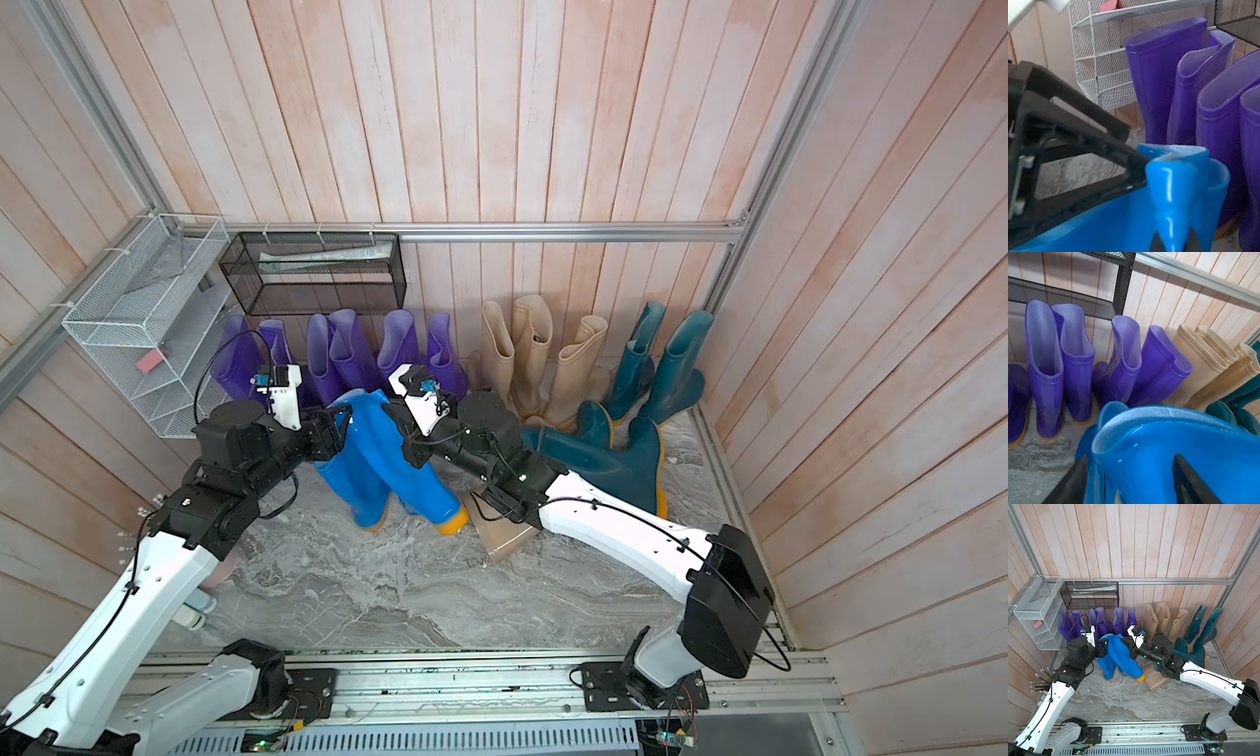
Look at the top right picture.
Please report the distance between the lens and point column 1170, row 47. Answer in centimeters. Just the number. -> 47.1
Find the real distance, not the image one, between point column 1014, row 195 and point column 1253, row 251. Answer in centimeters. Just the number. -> 38.5
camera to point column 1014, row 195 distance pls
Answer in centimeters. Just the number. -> 16.5
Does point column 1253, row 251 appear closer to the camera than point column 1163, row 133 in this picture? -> Yes
